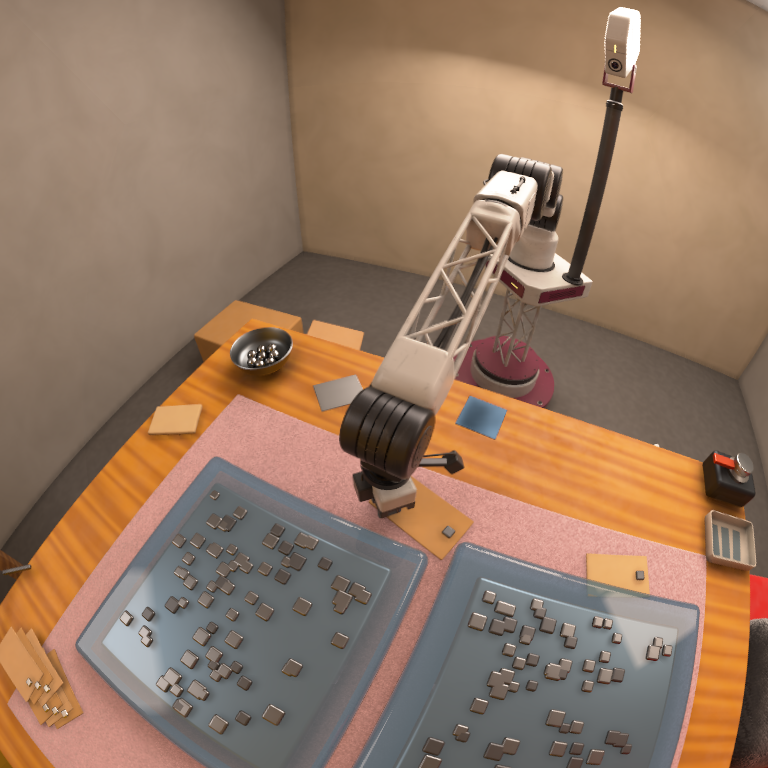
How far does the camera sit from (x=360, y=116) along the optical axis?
2033 mm

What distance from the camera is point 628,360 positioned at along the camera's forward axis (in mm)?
2066

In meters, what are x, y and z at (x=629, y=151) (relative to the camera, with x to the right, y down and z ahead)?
(1.334, -1.264, 1.518)

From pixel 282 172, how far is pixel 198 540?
2.582 metres

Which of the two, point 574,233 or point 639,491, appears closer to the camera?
point 639,491

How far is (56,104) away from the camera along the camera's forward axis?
841 millimetres

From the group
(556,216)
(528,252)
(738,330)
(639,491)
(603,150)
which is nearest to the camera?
(639,491)

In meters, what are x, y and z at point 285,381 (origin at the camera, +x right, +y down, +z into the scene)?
(-0.221, -0.006, 0.841)

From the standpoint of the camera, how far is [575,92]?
1.442m

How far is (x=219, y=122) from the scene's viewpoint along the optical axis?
169.6 cm

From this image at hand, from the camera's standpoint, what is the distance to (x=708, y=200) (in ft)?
4.706

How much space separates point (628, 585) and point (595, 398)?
1.548 m

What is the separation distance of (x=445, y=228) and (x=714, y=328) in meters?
1.967

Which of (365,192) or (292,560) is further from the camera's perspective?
(365,192)

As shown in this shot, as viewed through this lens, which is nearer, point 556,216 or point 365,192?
point 556,216

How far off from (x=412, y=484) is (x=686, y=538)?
1.896ft

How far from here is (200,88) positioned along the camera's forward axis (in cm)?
146.1

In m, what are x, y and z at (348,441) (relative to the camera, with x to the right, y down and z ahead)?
(-0.041, 0.067, 0.444)

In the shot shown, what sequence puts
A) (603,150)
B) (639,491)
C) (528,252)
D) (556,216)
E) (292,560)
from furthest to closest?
1. (528,252)
2. (556,216)
3. (603,150)
4. (639,491)
5. (292,560)

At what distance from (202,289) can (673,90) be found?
9.612 ft

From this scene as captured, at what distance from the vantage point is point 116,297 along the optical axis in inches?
61.28

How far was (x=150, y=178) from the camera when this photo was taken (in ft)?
4.836

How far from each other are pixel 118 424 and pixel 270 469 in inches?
61.41
